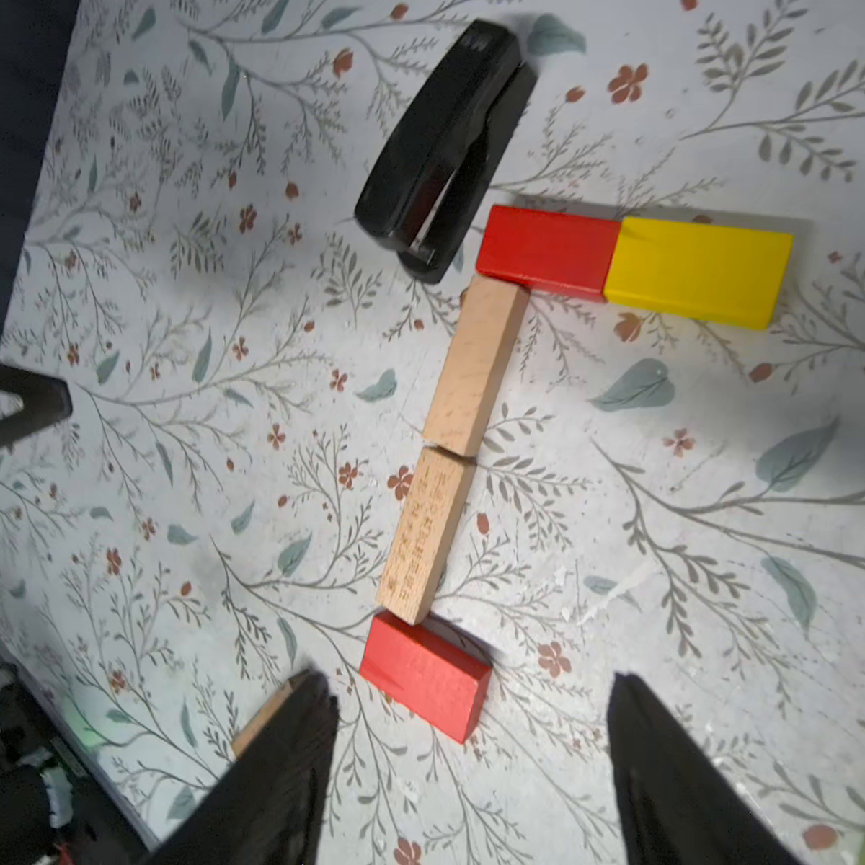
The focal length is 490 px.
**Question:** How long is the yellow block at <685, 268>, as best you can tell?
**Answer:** 6.0 centimeters.

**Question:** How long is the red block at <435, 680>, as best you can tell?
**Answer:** 6.2 centimeters.

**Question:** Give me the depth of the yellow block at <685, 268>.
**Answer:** 18.5 centimeters.

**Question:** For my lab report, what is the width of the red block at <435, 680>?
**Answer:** 3.4 centimeters.

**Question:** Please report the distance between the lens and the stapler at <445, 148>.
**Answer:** 20.6 centimeters.

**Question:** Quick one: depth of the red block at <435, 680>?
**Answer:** 21.9 centimeters.

